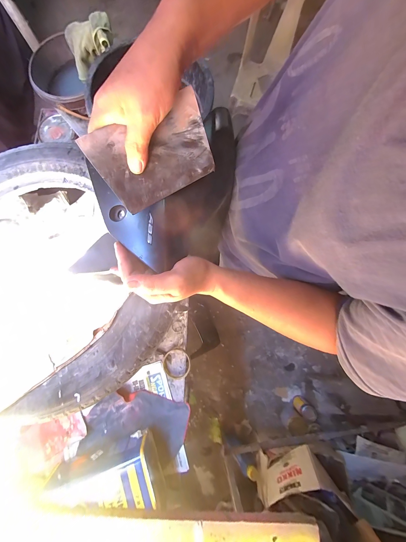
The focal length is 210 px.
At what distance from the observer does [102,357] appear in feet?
1.48

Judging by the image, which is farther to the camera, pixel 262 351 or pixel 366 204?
pixel 262 351

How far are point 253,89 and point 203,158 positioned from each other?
49.50 inches

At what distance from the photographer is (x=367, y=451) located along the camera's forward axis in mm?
1154

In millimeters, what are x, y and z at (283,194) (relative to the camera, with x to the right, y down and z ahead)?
(107, -108, 292)

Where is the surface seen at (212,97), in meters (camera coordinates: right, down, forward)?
(0.019, -0.425, 0.483)

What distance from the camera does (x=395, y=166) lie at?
0.17 metres

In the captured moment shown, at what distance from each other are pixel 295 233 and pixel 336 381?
1392 mm

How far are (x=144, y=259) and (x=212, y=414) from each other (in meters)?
1.40

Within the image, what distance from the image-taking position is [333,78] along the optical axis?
0.622ft

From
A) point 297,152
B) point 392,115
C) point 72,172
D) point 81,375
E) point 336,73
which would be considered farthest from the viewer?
point 72,172

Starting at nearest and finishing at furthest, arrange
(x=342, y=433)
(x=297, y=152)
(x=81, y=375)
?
(x=297, y=152) < (x=81, y=375) < (x=342, y=433)

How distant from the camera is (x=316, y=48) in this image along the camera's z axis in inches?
8.05

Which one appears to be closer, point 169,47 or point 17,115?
point 169,47

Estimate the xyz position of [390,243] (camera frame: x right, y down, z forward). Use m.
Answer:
(0.147, -0.024, 0.179)

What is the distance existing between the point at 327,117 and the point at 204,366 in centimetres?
132.8

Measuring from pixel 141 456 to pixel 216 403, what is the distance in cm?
95.8

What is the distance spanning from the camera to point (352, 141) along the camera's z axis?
18.0cm

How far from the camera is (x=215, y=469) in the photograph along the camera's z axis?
3.936 ft

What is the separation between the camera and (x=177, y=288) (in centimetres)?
24.7

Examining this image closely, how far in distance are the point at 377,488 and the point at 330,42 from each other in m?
1.75

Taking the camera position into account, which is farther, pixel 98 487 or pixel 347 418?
pixel 347 418

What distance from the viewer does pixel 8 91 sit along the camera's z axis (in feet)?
4.18
